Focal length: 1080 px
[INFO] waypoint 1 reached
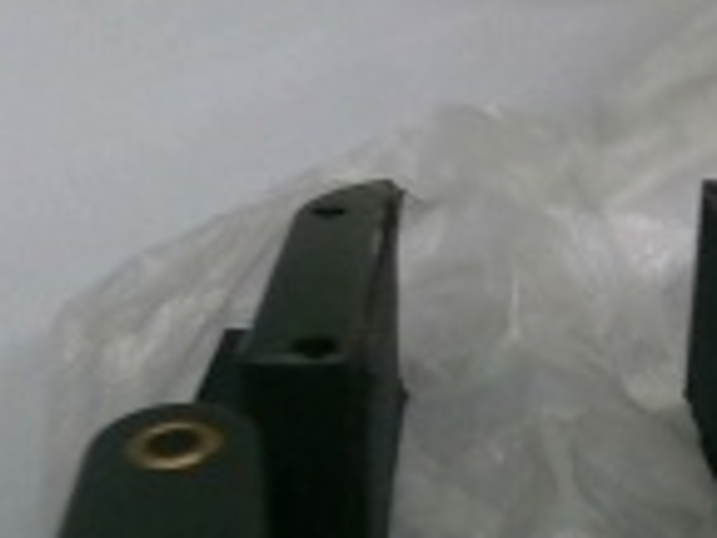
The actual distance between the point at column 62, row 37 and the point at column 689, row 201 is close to 8 cm.
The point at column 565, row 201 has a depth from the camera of 11 cm.
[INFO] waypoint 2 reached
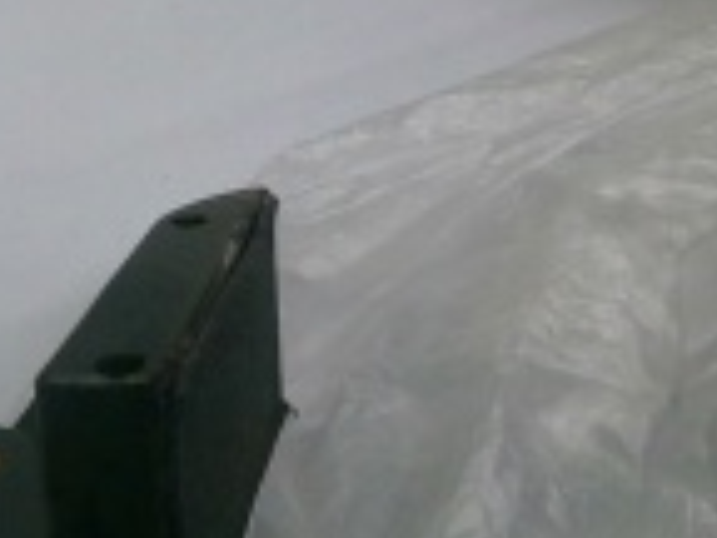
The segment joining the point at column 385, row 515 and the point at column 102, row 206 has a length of 6 cm.
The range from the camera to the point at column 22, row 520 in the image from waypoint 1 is 11 cm.
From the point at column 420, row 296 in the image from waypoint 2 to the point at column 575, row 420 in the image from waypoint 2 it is 2 cm.
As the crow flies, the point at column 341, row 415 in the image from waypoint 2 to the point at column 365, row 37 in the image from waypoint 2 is 6 cm.
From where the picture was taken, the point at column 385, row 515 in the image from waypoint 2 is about 9 cm away.
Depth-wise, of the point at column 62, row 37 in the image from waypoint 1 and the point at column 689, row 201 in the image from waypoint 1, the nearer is the point at column 689, row 201 in the image from waypoint 1.
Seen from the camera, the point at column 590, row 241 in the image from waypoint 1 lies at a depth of 11 cm.
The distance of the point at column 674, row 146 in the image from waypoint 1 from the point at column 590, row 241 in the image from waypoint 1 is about 2 cm.
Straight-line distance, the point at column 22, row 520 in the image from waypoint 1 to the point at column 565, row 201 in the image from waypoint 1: 6 cm.
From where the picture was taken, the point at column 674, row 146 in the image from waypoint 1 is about 12 cm away.
